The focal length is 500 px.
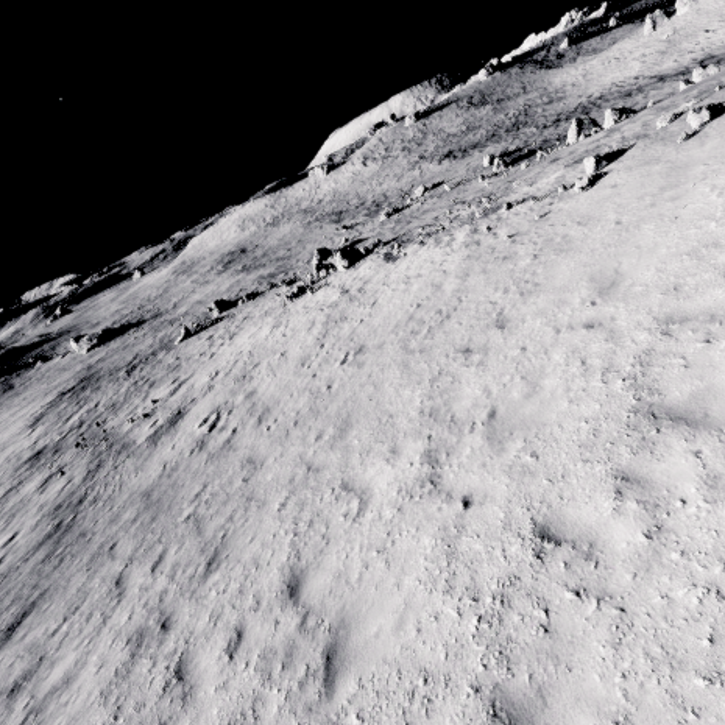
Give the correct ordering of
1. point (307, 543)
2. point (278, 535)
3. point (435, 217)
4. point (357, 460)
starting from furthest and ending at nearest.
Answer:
point (435, 217) > point (357, 460) > point (278, 535) > point (307, 543)

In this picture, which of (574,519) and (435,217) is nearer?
(574,519)

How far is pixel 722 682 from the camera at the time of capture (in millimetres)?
4112

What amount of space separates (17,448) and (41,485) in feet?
48.6

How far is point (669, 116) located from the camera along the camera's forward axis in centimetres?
1726

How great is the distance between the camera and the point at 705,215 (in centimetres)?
1017

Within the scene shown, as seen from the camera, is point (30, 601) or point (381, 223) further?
point (381, 223)

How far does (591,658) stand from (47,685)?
371 inches

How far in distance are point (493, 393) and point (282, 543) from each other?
470 cm

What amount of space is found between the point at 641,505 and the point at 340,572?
413 centimetres

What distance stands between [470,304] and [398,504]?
6915 millimetres

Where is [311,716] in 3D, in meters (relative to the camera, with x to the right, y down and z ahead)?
(-0.62, 4.22, 5.59)

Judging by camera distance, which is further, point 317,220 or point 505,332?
point 317,220

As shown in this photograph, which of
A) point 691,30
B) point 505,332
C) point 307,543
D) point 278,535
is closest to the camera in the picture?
point 307,543

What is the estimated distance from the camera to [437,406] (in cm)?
1004

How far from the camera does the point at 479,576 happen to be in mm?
6138

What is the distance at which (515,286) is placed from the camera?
12.8 m

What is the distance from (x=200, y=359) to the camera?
96.3ft

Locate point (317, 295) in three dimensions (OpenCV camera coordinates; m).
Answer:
(-2.62, -3.60, 27.71)

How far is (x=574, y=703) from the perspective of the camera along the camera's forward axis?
4.47 m

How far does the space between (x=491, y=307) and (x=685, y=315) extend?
15.6ft

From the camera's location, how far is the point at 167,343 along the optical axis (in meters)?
44.2

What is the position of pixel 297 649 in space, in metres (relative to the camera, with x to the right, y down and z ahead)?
(-0.92, 3.98, 6.55)
